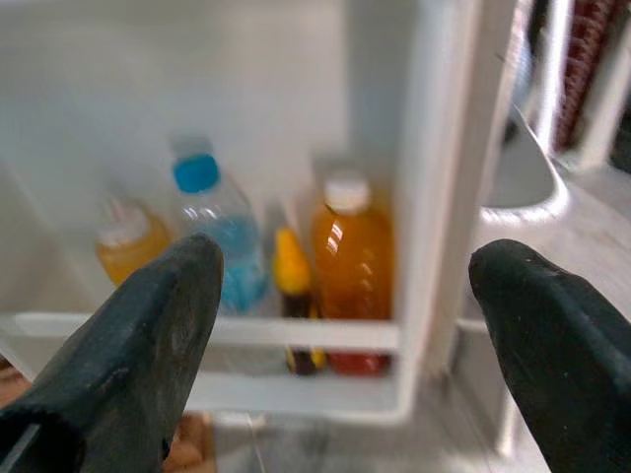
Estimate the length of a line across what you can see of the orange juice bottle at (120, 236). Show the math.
True size ≈ 4.8 cm
Opposite edges: (98, 254), (150, 214)
Apparent size = √((150 - 98)² + (254 - 214)²) = 66 px
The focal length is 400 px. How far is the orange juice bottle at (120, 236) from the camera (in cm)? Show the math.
Distance from the camera = focal length × true size / apparent size = 400 × 4.8 / 66 = 29.1 cm
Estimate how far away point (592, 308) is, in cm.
6.6
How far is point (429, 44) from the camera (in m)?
0.155
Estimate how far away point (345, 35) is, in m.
0.232
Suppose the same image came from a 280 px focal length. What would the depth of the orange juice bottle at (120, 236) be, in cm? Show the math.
Distance from the camera = focal length × true size / apparent size = 280 × 4.8 / 66 = 20.4 cm
